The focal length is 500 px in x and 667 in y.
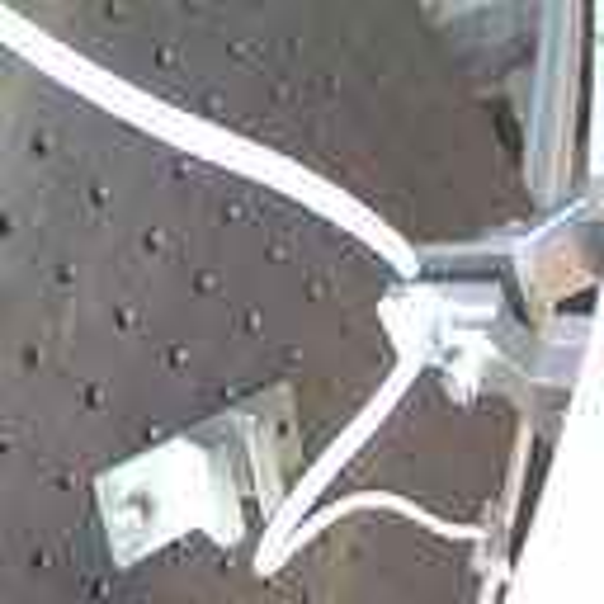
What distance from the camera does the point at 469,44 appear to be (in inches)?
29.61

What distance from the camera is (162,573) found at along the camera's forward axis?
6.65 inches

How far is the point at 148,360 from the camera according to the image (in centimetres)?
16.8

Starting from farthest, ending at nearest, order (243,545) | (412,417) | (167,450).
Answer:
(412,417) > (243,545) > (167,450)

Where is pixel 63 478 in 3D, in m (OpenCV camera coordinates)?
(-0.079, 0.045, 0.151)

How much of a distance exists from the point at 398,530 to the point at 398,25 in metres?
0.205

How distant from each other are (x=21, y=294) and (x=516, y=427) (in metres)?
0.321

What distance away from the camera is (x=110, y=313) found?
160 millimetres

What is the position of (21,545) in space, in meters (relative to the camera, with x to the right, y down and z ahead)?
(-0.090, 0.060, 0.138)

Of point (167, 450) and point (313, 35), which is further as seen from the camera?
point (313, 35)

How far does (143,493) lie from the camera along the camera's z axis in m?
0.163

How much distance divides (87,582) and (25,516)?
2.8cm

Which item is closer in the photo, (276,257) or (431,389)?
(276,257)

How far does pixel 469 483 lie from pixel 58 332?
0.806ft

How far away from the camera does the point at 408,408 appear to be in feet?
0.827

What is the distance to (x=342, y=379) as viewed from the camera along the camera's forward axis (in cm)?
22.3

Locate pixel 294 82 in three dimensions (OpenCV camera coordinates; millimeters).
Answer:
(-1, -72, 209)

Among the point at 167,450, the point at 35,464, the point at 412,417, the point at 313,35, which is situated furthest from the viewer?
the point at 412,417

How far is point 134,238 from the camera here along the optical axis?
0.542ft

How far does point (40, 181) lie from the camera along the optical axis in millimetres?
145

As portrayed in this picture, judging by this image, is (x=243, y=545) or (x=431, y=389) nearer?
(x=243, y=545)

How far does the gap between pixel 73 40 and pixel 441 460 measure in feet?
0.792

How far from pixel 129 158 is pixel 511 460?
0.981 ft
